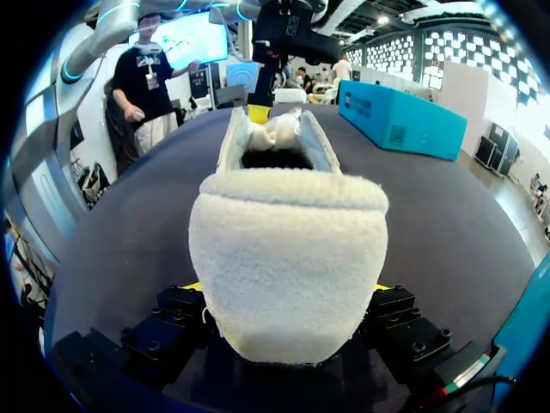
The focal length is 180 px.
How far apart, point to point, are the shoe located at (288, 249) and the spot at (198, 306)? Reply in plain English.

My estimate is 2 inches.

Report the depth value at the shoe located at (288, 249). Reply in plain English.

Approximately 2 inches.

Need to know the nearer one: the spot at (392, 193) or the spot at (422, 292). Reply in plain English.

The spot at (422, 292), it seems.

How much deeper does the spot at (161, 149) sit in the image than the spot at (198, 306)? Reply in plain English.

13 inches farther.

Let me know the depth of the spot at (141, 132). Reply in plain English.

The camera is 33 inches from the spot at (141, 132).

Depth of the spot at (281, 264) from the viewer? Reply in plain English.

2 inches from the camera.

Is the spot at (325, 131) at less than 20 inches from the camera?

yep

